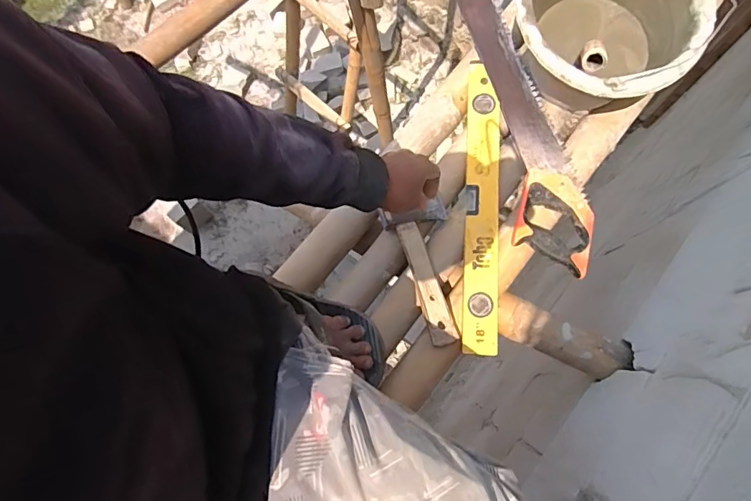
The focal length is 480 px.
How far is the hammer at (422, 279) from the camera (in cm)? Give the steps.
Opposite edges: (407, 213), (459, 339)
True span across the line of sight ≈ 20.3 cm
Span in pixels = sqrt((459 - 407)^2 + (339 - 213)^2) = 136 px
Depth = focal length * true span / span in pixels = 480 * 20.3 / 136 = 71.6 cm
